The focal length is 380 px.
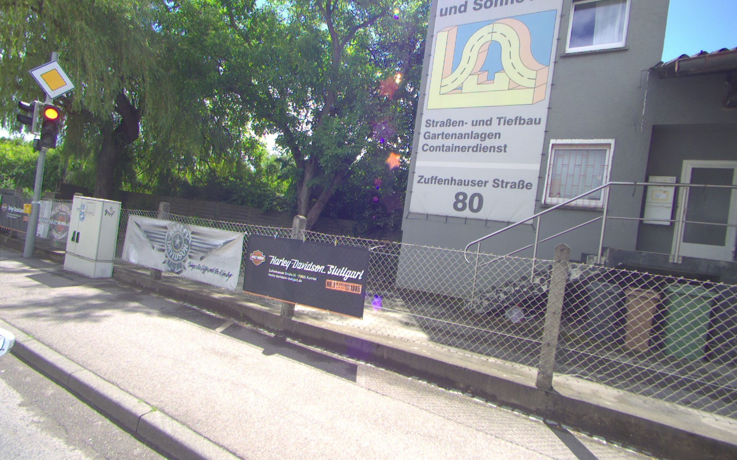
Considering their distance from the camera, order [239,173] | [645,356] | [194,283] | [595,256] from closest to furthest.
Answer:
[645,356] → [595,256] → [194,283] → [239,173]

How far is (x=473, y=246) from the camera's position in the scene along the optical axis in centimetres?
901

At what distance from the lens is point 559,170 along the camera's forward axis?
8473 millimetres

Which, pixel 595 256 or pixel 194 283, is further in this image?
pixel 194 283

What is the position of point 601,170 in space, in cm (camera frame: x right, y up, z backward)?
(490, 142, -803)

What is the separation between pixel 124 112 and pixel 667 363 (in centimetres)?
2103

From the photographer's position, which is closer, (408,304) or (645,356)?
(645,356)

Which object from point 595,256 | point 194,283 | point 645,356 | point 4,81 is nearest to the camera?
point 645,356

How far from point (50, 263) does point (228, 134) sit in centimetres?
1550

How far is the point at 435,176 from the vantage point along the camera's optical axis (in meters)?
9.55

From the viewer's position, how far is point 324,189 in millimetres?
16299

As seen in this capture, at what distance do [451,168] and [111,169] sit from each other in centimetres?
1760

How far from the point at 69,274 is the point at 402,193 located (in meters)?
13.4

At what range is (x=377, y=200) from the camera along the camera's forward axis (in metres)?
17.6

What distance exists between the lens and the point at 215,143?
20.9 metres

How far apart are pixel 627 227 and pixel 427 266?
168 inches

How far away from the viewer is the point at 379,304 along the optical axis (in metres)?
7.32

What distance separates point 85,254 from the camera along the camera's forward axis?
6.81 meters

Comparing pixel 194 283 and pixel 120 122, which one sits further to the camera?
pixel 120 122

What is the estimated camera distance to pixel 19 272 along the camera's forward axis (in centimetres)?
660

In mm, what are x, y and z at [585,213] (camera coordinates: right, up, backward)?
(4506, 544, -7909)

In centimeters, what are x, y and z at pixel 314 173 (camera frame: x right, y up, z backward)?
(-242, 277, -1639)

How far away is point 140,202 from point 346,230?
32.6 ft
